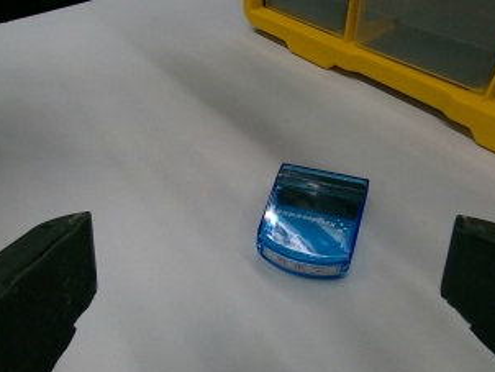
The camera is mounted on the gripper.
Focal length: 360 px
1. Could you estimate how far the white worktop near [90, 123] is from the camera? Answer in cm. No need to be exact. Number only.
29
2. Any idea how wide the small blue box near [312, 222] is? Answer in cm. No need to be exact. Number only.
5
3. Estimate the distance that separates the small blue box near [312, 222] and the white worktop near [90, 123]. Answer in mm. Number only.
207
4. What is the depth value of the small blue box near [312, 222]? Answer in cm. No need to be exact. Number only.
18
